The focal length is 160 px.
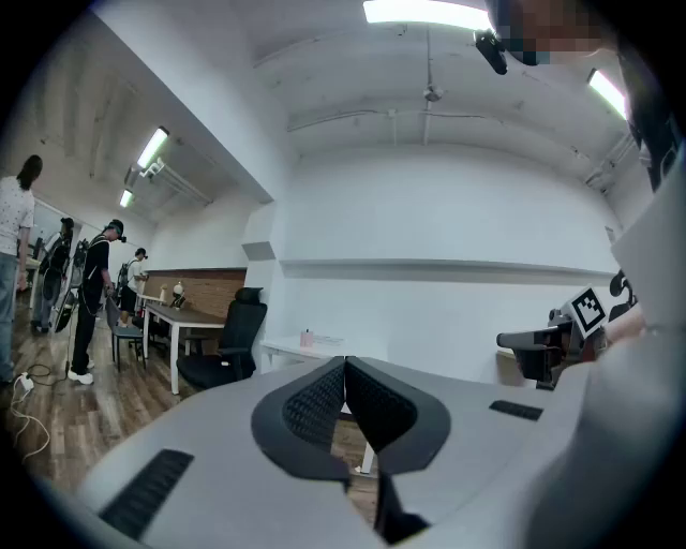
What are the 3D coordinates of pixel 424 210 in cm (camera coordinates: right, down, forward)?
(76.4, -60.2, 138.1)

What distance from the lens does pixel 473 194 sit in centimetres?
129.8

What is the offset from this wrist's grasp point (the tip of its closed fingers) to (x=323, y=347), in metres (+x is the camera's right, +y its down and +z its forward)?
(-0.149, 0.442, 0.914)

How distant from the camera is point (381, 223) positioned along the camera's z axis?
1448mm

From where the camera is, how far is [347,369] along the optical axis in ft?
0.325

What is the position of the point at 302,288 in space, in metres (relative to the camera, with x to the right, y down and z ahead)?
(-0.429, 0.154, 1.642)

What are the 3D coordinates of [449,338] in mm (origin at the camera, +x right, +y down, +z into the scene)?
(900, 549, 1187)

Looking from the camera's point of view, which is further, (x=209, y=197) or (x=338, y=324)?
(x=209, y=197)

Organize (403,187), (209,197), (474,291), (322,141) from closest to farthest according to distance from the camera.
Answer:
(474,291)
(403,187)
(322,141)
(209,197)

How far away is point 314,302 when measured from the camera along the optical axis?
1.570 metres

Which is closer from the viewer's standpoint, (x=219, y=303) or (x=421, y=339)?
(x=421, y=339)

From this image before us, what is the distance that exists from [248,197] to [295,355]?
244.5 cm

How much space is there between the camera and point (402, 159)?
63.53 inches

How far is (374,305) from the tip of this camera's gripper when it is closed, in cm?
135.6

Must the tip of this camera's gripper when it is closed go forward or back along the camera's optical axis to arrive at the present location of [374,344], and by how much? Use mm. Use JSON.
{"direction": "forward", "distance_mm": 1207}

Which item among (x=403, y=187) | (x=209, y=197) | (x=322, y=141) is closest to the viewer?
(x=403, y=187)

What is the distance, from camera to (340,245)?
4.881 ft

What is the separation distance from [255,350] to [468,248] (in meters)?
2.169

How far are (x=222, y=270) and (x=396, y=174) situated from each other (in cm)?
264.7

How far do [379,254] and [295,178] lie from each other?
1580 mm

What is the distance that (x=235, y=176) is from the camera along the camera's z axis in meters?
1.278

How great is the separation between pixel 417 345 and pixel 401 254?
793 millimetres

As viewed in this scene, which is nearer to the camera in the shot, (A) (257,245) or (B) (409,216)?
(B) (409,216)

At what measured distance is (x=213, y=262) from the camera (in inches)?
78.63

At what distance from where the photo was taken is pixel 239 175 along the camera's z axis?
1273mm

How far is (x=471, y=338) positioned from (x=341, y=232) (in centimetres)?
152.8

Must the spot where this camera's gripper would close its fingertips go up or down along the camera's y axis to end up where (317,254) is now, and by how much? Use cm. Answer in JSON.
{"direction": "up", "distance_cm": 24.0}
